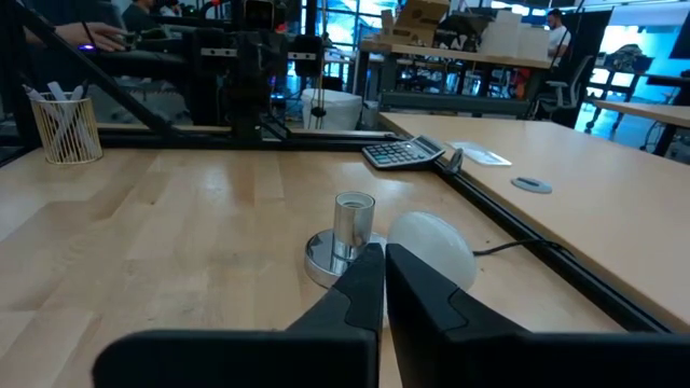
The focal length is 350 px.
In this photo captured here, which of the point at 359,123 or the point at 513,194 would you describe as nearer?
the point at 513,194

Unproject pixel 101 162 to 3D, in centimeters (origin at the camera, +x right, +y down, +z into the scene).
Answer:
(-40.9, -5.5, 57.9)

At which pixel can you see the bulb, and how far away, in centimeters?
(432, 247), 30.5 centimeters

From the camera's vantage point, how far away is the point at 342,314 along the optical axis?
6.4 cm

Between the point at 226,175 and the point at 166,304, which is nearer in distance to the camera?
the point at 166,304

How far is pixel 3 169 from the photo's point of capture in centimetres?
52.1

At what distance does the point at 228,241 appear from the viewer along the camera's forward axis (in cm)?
40.2

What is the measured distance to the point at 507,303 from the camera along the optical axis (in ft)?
1.14

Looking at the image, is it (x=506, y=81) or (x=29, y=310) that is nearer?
(x=29, y=310)

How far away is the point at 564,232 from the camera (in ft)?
1.63

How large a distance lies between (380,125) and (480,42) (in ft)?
5.29

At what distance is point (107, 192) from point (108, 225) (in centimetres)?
10.1

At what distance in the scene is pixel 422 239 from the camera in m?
0.31

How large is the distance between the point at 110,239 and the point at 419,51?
6.656ft

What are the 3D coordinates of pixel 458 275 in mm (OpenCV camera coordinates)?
(95, 69, 304)

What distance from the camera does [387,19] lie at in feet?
6.96

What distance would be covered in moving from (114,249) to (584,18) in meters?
3.59

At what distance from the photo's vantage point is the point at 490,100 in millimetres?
2418
